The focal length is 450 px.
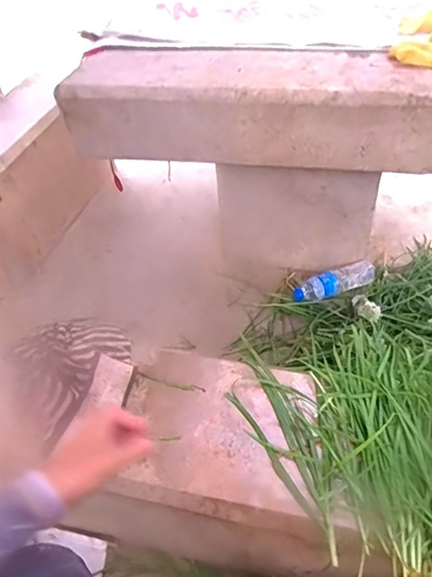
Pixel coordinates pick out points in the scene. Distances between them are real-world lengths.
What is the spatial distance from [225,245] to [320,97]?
0.710 m

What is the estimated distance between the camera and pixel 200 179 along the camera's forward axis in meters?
1.828

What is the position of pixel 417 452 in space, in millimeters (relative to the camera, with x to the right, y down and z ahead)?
(260, 211, 541)

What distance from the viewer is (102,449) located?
412mm

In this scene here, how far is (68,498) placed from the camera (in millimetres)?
377

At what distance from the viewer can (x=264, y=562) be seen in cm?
65.3

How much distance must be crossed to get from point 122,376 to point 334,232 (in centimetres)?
74.7

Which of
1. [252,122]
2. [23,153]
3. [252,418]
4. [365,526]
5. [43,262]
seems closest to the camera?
[365,526]

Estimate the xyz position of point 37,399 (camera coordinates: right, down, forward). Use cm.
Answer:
(-27.5, 17.4, 67.1)

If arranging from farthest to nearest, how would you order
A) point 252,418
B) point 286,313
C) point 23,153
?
point 23,153 > point 286,313 > point 252,418

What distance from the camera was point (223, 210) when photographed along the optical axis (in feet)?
4.546

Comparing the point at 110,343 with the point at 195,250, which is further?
the point at 195,250

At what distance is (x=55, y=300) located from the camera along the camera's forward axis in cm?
145.8

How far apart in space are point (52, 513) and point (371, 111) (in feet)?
2.483

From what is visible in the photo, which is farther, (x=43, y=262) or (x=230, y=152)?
(x=43, y=262)

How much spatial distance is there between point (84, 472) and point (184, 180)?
158.5 cm

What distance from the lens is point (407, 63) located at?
866 millimetres

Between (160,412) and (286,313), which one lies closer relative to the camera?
(160,412)

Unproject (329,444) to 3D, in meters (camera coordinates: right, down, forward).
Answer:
(0.157, 0.217, 0.587)

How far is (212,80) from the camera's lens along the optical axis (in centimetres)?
86.6

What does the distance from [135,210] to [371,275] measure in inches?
36.70

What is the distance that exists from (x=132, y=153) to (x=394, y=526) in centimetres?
79.6

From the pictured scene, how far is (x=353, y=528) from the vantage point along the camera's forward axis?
50.8cm
